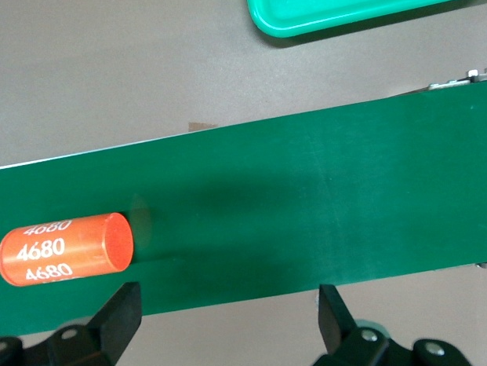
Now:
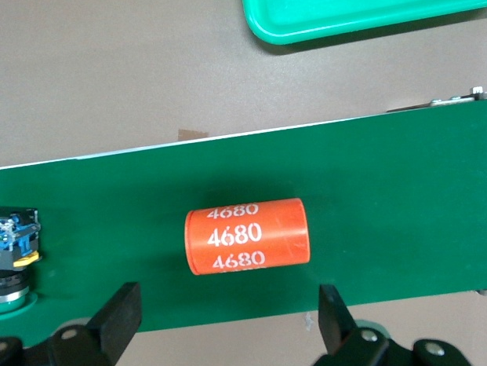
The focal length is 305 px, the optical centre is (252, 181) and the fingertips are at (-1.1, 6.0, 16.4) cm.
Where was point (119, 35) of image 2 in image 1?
[130, 34]
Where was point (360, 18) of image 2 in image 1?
[359, 9]
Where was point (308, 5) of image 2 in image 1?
out of view
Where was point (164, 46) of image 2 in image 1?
[172, 43]
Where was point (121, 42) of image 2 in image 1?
[132, 41]
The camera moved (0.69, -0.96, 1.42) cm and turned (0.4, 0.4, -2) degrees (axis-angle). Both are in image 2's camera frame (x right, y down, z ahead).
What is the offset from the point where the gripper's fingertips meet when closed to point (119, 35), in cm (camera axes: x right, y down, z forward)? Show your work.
Match in image 1: (130, 34)
Lens distortion: small
Without the rotation = (130, 34) rotated by (-0.4, -0.4, 2) degrees = (133, 32)
Shift in x = 133 - 119 = 14 px
Pixels from centre = 133 - 252 = -119 px
Depth = (focal length · move right - pixels from centre · move ahead) / shift = (305 · 0.69 - (-119) · 1.42) / 14 = (210.45 - (-168.98)) / 14 = 379.43 / 14 = 27.1 cm
Right of the camera ≈ -12.0 cm
Down from the camera ≈ -13.2 cm
From the fingertips = (right, down, depth) - fingertips = (-12.0, -13.2, 27.1) - (-1.1, 6.0, 16.4) = (-10.9, -19.2, 10.7) cm
Between the fingers? no
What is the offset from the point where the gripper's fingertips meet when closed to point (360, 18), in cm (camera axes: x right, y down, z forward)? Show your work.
Match in image 1: (359, 9)
Lens distortion: small
Without the rotation = (359, 9) rotated by (-0.4, -0.4, 2) degrees = (362, 16)
Shift in x = 362 - 360 = 2 px, too small to triangulate
Depth ≈ 25.5 cm
Right of the camera ≈ 9.1 cm
Down from the camera ≈ -13.8 cm
From the fingertips = (right, down, depth) - fingertips = (9.1, -13.8, 25.5) - (-1.1, 6.0, 16.4) = (10.2, -19.8, 9.1) cm
Between the fingers? no
